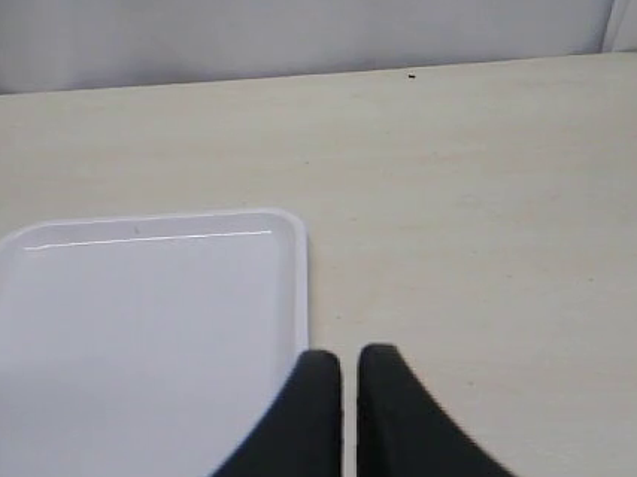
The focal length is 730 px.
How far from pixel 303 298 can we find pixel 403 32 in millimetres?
348

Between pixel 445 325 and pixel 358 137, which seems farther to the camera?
pixel 358 137

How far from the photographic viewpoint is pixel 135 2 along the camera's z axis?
2.133 ft

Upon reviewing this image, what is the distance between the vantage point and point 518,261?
17.17 inches

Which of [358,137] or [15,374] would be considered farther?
[358,137]

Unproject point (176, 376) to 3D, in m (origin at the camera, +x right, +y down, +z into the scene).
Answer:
(-0.072, 0.070, 0.376)

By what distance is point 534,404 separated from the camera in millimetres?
347

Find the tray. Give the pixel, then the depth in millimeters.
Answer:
(126, 364), 386 millimeters

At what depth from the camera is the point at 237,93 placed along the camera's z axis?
2.189ft

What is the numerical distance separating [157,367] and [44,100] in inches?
15.45

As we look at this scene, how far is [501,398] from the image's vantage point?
0.351 meters

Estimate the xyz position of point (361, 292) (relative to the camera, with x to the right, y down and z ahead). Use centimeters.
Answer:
(2.5, 3.1, 42.2)

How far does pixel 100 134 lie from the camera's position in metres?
0.612

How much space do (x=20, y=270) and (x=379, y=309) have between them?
8.91 inches

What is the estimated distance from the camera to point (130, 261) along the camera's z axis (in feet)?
1.510

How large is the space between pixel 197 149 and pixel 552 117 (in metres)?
0.284

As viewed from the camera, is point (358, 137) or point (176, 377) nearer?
point (176, 377)

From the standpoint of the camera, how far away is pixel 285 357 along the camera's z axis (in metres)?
0.382
